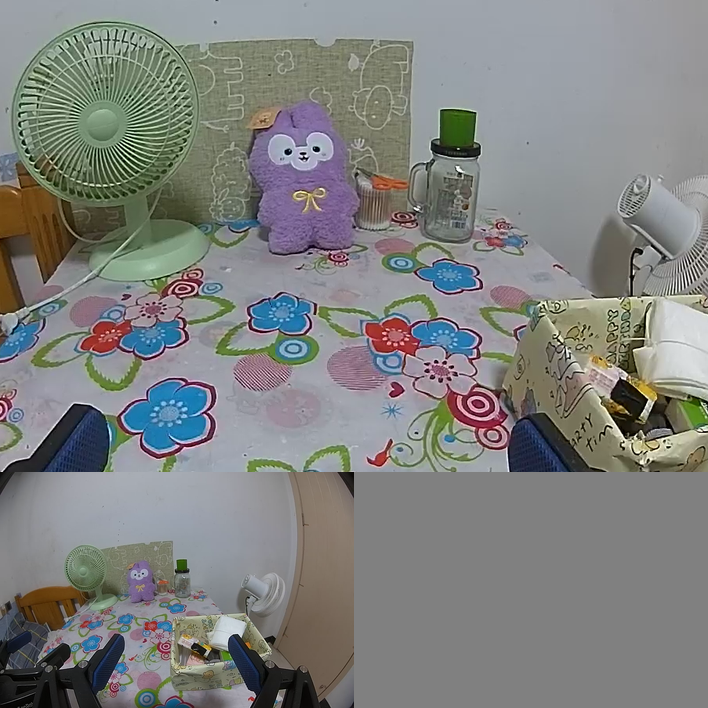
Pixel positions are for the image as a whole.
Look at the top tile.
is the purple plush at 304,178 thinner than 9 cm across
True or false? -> false
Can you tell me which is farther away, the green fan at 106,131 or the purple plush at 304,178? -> purple plush
